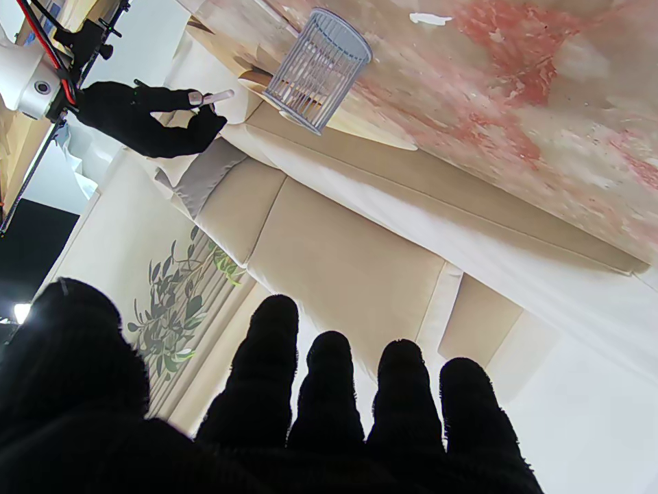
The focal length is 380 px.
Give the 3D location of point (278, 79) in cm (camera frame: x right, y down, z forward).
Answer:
(-5.6, -18.3, 41.1)

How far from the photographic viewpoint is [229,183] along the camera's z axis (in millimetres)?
894

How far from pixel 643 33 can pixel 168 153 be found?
1.406ft

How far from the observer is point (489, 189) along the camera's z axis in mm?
590

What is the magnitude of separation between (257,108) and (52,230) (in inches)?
217.85

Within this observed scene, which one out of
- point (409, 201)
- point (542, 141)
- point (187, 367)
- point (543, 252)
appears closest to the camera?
point (542, 141)

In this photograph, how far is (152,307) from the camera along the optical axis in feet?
3.011

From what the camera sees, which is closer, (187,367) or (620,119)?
(620,119)

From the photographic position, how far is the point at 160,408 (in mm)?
810

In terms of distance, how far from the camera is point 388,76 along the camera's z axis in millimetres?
436

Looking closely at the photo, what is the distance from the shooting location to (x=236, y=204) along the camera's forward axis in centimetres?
86.0

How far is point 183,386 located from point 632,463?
0.757m

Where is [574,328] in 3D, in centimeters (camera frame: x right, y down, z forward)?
(31.0, 10.4, 49.0)

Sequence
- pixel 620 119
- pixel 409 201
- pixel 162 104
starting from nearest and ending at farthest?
pixel 620 119
pixel 162 104
pixel 409 201

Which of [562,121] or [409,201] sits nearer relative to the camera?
[562,121]

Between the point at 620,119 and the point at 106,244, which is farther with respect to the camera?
the point at 106,244

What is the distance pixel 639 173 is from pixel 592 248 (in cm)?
24.6

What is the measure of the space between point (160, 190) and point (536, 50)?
0.943 metres

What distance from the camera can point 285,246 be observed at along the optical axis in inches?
29.74

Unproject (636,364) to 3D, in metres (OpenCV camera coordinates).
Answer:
(0.361, 0.139, 0.454)

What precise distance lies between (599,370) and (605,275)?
0.392ft

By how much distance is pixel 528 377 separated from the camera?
0.495m

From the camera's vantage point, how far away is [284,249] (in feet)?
2.476
